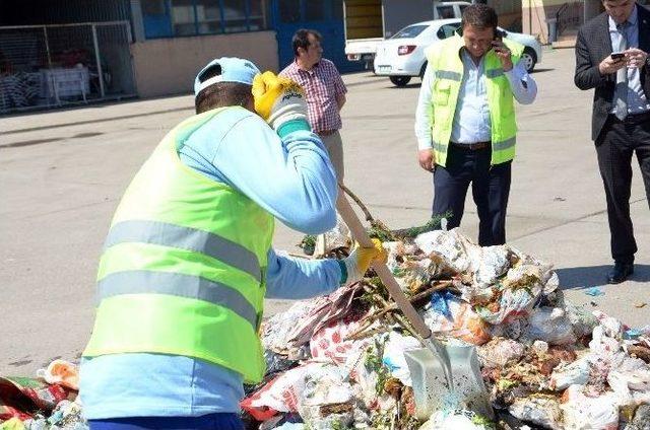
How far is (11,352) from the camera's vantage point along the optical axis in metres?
5.30

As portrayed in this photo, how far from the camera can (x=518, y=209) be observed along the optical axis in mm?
8109

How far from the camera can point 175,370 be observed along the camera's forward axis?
1983mm

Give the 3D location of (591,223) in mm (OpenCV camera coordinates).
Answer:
(2280, 74, 7332)

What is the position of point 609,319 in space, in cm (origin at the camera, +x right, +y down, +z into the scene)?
(144, 53, 433)

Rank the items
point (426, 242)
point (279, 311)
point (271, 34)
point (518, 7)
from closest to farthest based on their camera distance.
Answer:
1. point (426, 242)
2. point (279, 311)
3. point (271, 34)
4. point (518, 7)

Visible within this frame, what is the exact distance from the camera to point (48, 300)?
20.8 ft

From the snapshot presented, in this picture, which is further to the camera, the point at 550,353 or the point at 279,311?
the point at 279,311

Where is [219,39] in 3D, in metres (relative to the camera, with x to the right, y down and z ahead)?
(-3.29, -5.52, 26.84)

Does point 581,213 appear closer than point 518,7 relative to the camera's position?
Yes

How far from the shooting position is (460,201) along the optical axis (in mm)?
5559

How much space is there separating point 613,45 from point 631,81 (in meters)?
0.27

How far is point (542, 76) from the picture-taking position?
878 inches

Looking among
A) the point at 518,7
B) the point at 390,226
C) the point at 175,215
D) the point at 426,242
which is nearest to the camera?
the point at 175,215

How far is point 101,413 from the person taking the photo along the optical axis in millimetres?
2008

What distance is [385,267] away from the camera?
285 centimetres

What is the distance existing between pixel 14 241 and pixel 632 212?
577 cm

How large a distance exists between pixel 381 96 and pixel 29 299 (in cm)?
1487

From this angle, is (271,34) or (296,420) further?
(271,34)

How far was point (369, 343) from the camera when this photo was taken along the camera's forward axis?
3.89m

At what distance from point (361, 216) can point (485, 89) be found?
275 centimetres

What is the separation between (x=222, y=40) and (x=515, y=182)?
1904 centimetres

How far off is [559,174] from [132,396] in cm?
821
